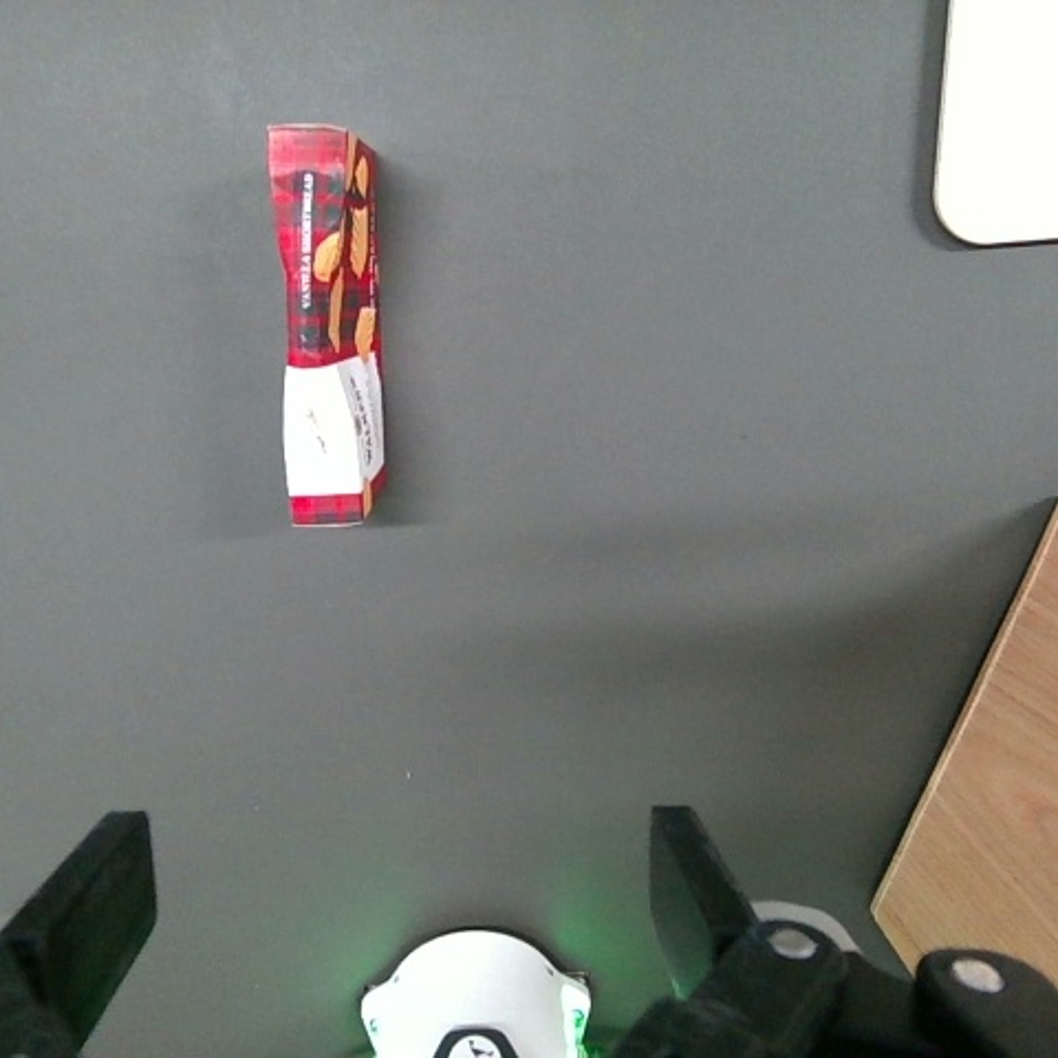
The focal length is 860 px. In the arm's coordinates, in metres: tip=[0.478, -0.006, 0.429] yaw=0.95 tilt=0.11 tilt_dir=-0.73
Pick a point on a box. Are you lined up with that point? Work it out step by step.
Box: at (322, 164)
Spot straight below the gripper: (442, 446)
Gap right in the picture ≈ -0.055 m
Gap up in the picture ≈ 0.161 m
Picture right, in the arm's axes = (cos(yaw), sin(yaw)) = (cos(0.95), sin(0.95)) = (0.582, 0.813)
Picture up, in the arm's axes = (-sin(yaw), cos(yaw)) = (-0.813, 0.582)
Move = gap right × picture right + gap up × picture up = -0.055 × (0.582, 0.813) + 0.161 × (-0.813, 0.582) = (-0.163, 0.049) m
New position = tip + move = (0.478, -0.006) + (-0.163, 0.049) = (0.315, 0.043) m
Distance to move = √((-0.163)² + 0.049²) = 0.170 m
Lined up (within 0.02 m)? 0.170 ≥ 0.02, so no
